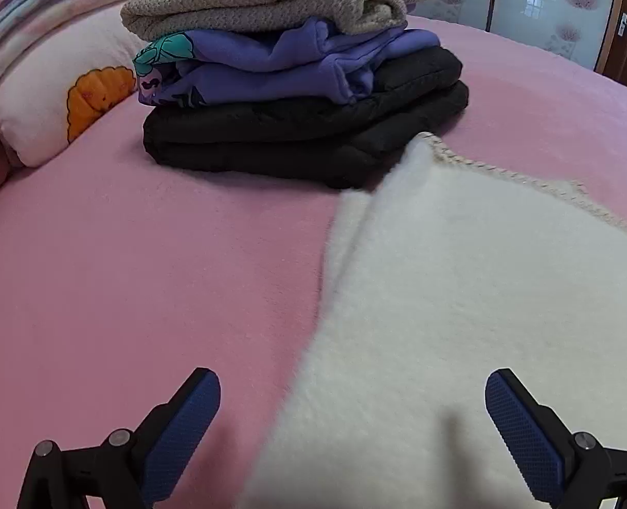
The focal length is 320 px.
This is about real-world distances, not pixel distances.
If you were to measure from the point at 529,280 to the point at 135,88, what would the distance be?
0.76m

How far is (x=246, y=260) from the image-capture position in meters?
0.22

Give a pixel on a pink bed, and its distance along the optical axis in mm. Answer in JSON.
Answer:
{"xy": [155, 263], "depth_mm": 227}

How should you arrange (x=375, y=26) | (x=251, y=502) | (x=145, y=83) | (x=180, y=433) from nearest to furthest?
(x=180, y=433) < (x=251, y=502) < (x=375, y=26) < (x=145, y=83)

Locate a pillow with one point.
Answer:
(42, 104)

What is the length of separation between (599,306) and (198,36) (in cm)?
36.2

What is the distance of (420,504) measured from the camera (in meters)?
0.10

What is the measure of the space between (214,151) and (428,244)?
0.676 ft

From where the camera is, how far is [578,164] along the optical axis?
0.27m

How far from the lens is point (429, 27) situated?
0.79 m

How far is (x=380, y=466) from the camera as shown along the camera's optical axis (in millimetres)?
113

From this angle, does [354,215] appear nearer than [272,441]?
No

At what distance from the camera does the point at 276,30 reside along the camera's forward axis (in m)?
0.19

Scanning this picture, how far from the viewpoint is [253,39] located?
19.8 centimetres

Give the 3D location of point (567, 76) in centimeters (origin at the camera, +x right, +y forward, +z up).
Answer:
(68.1, 56.3, 53.1)

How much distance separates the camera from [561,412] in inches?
4.21

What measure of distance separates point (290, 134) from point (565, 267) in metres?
0.22

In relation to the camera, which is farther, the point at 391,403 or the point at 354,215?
the point at 354,215

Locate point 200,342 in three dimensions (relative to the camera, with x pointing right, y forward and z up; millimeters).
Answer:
(-71, 183, -53)
